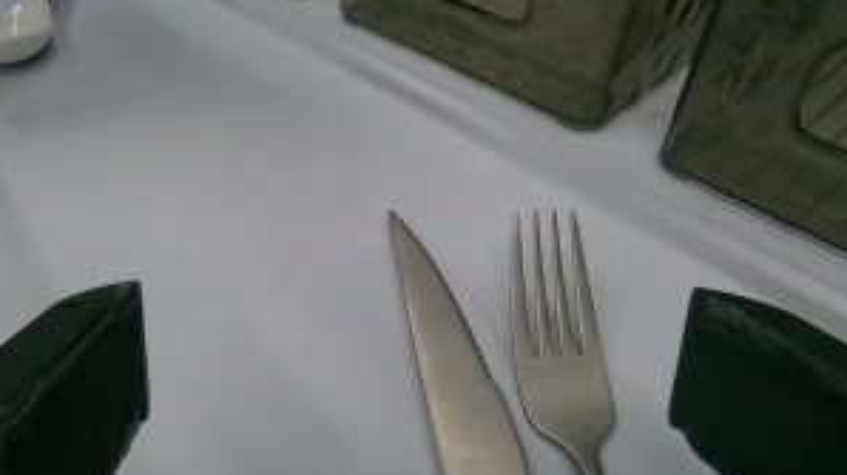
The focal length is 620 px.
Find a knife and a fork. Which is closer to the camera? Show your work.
Knife: pixel (481, 462), depth ≈ 15.0 cm
Fork: pixel (558, 345), depth ≈ 17.1 cm
Depths: 15.0 < 17.1
Closer: knife
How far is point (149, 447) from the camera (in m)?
0.162
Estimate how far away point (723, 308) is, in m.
0.080
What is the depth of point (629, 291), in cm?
18.2
